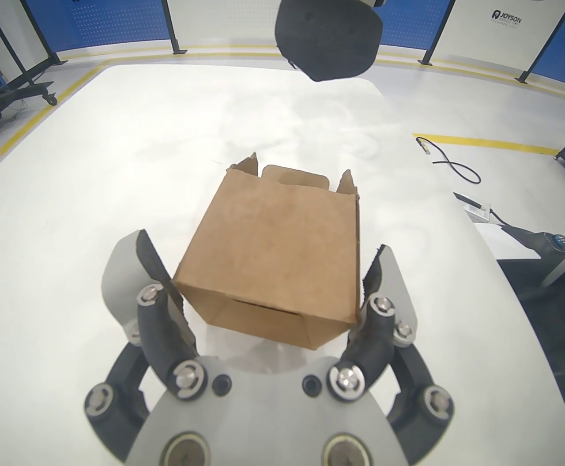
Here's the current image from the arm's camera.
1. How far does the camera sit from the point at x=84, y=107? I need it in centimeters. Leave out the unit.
33
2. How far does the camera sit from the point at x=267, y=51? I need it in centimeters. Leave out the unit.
230
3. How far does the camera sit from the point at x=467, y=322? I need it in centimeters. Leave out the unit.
16
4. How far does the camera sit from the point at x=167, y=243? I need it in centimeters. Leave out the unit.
19
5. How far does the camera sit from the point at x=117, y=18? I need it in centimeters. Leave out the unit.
195
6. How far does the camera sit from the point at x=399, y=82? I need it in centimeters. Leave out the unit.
199
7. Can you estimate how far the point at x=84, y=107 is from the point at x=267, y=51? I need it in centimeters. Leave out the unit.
275
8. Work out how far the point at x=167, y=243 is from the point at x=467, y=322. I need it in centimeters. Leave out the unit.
26
